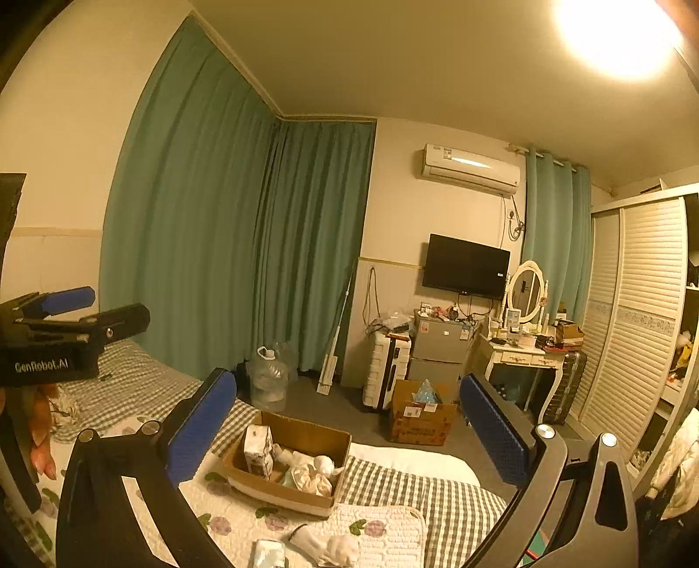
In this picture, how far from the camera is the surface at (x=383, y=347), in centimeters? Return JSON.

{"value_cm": 185.7}

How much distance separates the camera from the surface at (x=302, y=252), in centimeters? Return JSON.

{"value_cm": 235.4}

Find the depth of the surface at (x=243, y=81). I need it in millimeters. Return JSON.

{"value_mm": 1444}

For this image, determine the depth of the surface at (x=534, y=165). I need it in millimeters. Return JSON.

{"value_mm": 1856}

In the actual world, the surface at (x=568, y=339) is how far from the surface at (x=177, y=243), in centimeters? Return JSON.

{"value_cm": 291.6}

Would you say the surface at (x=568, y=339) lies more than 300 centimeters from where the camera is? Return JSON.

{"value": false}

